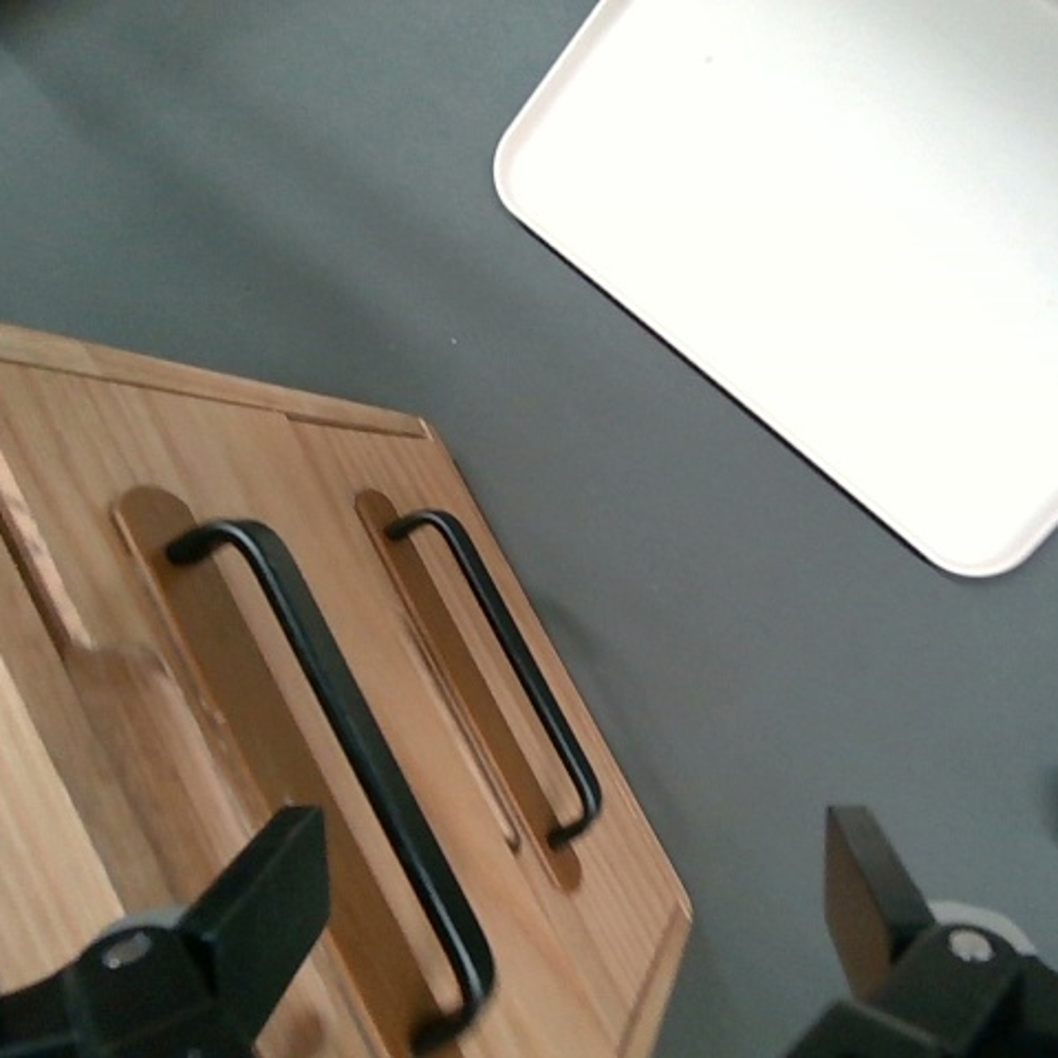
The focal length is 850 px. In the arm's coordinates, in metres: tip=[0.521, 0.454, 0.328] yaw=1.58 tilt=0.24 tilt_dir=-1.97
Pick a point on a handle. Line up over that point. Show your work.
Handle: pixel (261, 545)
Spot straight below the gripper: (742, 599)
Gap right in the image ~ -0.119 m
Gap up in the image ~ 0.047 m
Image right, in the arm's axes = (cos(yaw), sin(yaw)) = (cos(1.58), sin(1.58)) = (-0.009, 1.000)
Image up, in the arm's axes = (-sin(yaw), cos(yaw)) = (-1.000, -0.009)
Move = gap right * image right + gap up * image up = -0.119 * (-0.009, 1.000) + 0.047 * (-1.000, -0.009) = (-0.046, -0.119) m
Target = tip + move = (0.521, 0.454) + (-0.046, -0.119) = (0.475, 0.335) m
Length of the move = sqrt((-0.046)**2 + (-0.119)**2) = 0.128 m
Lined up already (within 0.02 m)? 0.128 >= 0.02, so no
